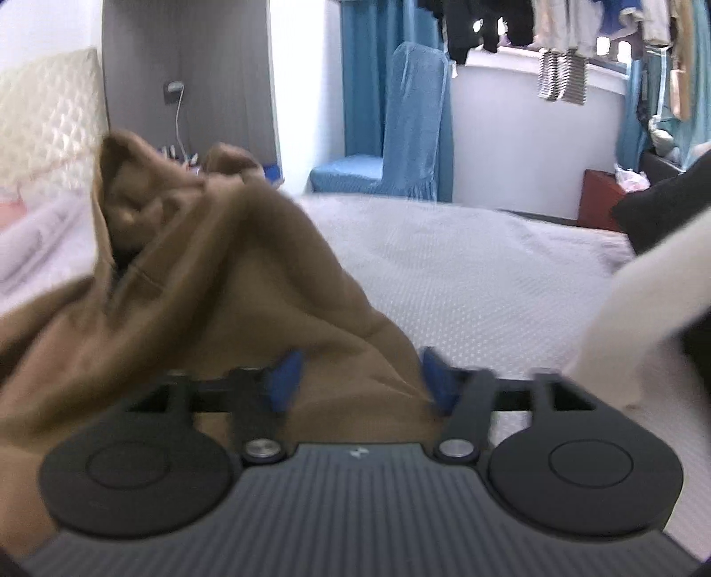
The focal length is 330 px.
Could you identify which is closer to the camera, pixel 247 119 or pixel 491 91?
pixel 247 119

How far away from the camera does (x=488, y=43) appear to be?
77.1cm

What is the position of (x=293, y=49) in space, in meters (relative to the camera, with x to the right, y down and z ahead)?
(-0.264, -0.899, 1.024)

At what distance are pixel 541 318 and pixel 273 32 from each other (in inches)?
47.04

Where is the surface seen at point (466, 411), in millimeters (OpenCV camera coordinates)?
(25, 31, 72)

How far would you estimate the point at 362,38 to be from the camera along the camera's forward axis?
4.730 ft

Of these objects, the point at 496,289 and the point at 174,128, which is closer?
the point at 496,289

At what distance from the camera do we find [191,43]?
948 mm

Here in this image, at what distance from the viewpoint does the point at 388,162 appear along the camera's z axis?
106.5 cm

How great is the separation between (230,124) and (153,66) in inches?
17.78

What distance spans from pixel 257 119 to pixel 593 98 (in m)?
1.748

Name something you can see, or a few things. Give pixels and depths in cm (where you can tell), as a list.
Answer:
- hoodie (201, 288)
- blue-covered chair (401, 132): 99.3 cm
- white bed (466, 276): 30.7 cm
- quilted headboard (44, 125)
- pale sleeve (644, 301)

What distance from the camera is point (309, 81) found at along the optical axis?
1.204m

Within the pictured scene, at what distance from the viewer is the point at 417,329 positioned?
246 millimetres

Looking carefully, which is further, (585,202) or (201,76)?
(585,202)

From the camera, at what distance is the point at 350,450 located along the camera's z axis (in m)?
0.062

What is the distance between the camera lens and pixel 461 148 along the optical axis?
1.639 meters

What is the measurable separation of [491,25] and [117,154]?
1016 millimetres
